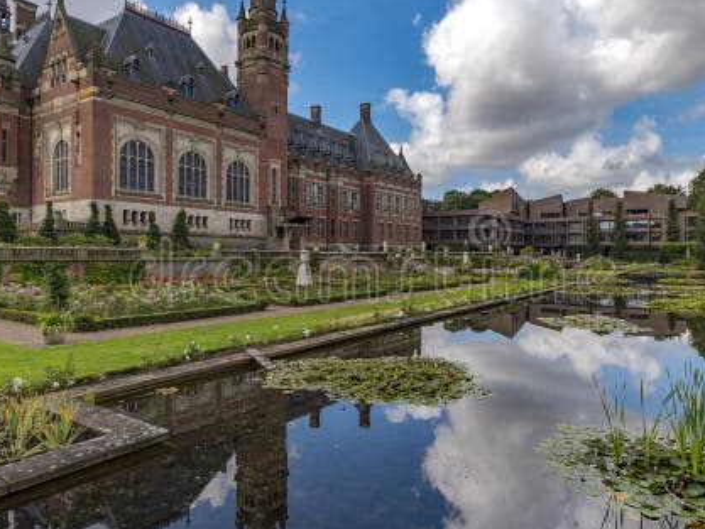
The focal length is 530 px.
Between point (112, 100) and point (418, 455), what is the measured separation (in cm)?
3067

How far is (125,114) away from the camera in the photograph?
31356 mm

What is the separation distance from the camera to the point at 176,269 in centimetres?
2632

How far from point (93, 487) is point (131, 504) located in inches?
21.5

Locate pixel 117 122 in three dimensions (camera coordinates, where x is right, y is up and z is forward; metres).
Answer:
(-13.38, 8.20, 30.93)

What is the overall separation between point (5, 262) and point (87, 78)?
1285 centimetres

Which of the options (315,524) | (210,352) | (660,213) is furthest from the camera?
(660,213)

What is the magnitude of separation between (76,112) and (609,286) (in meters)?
31.5

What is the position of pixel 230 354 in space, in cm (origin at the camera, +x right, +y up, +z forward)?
(-230, -170, 1028)

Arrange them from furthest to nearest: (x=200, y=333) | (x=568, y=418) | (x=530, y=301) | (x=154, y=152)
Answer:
1. (x=154, y=152)
2. (x=530, y=301)
3. (x=200, y=333)
4. (x=568, y=418)

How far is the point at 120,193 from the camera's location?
31.3 metres

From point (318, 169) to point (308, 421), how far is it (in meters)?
45.8

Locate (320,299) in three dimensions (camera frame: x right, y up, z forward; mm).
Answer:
(-1133, -1294, 19684)

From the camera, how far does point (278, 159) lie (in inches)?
1617

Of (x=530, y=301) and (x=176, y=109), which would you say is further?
(x=176, y=109)

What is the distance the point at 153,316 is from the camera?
13863 mm

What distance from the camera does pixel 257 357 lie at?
1020 centimetres

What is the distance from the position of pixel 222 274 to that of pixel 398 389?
18509mm

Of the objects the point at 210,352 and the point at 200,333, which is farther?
the point at 200,333

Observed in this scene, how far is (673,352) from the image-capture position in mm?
11264

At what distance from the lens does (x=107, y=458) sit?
5920 millimetres

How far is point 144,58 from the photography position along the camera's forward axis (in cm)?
3414

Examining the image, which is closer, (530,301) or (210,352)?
(210,352)
